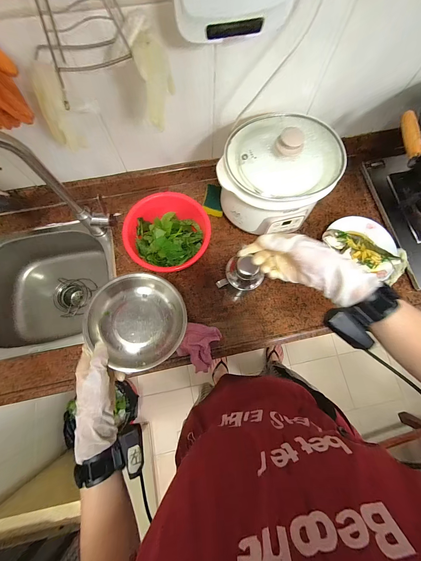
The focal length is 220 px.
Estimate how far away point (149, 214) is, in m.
0.55
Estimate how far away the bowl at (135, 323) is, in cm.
44.4
